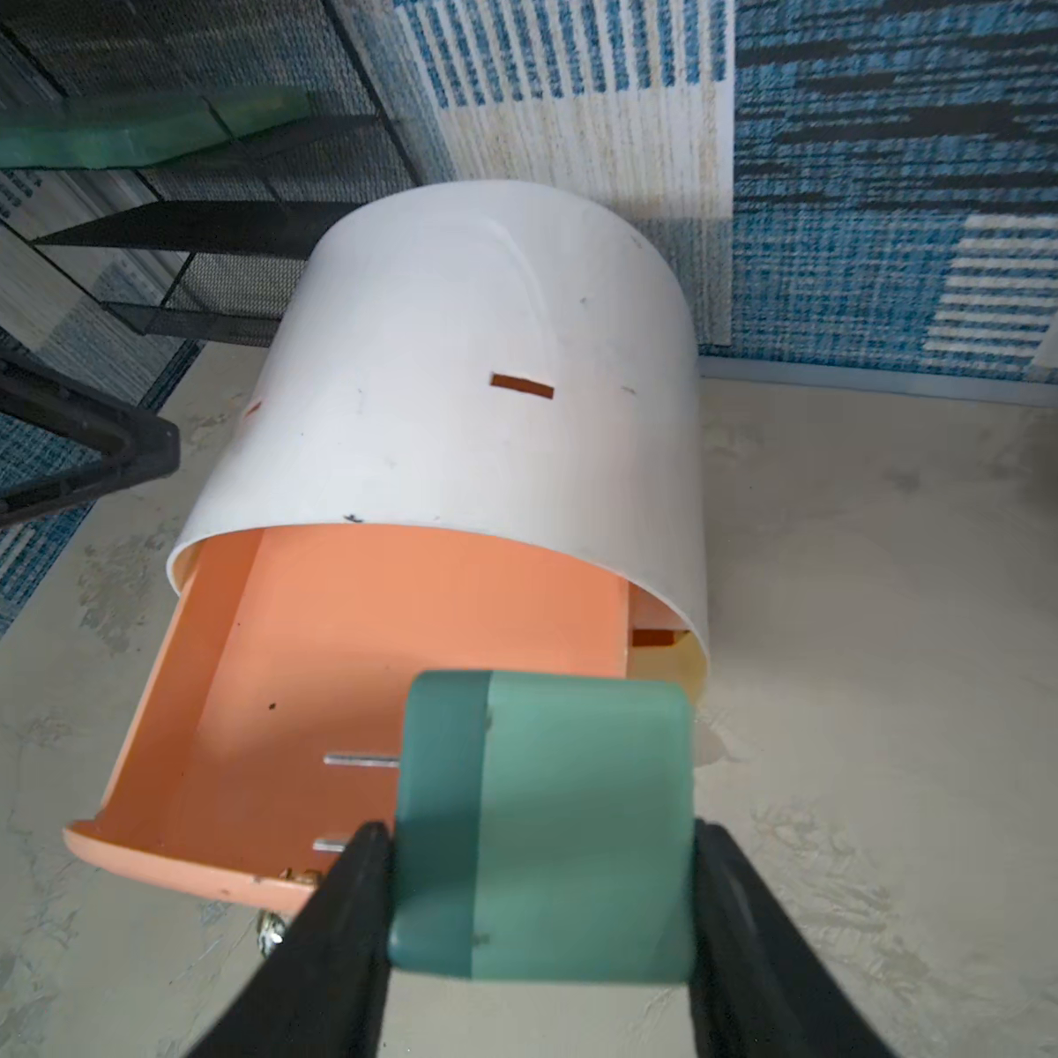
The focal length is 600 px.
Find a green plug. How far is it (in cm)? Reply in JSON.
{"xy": [567, 825], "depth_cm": 8.0}
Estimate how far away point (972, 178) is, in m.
0.351
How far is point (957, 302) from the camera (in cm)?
41.5
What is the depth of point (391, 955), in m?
0.078
